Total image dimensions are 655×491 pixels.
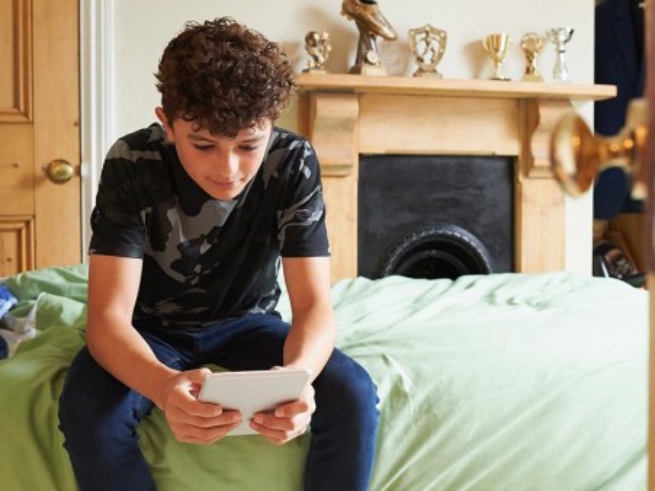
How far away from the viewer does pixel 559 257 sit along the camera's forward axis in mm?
3408

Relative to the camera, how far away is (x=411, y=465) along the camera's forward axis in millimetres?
1316

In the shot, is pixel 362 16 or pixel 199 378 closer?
pixel 199 378

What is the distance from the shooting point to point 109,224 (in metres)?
1.32

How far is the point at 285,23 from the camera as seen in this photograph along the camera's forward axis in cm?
319

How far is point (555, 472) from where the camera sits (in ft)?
4.45

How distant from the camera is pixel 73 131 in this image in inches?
117

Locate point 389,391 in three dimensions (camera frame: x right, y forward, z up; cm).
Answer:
(9, 138, -21)

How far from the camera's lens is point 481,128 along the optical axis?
10.9 ft

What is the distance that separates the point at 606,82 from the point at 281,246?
8.81 ft

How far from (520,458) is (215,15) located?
2.20 m

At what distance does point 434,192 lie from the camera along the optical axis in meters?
3.35

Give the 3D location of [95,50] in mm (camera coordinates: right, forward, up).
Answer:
(-717, 3013, 603)

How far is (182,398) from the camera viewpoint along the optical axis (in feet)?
3.62

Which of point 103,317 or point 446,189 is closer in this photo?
point 103,317

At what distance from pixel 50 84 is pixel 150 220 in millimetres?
1751

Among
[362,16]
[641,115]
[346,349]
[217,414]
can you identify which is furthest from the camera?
[362,16]

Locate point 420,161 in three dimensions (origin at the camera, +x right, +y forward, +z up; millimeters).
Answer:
(319, 3328, 287)

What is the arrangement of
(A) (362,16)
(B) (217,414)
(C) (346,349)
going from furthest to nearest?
(A) (362,16)
(C) (346,349)
(B) (217,414)

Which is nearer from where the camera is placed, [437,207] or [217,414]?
[217,414]

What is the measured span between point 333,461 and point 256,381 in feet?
0.70

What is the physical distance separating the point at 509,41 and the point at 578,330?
181 cm

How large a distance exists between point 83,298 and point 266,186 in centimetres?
75
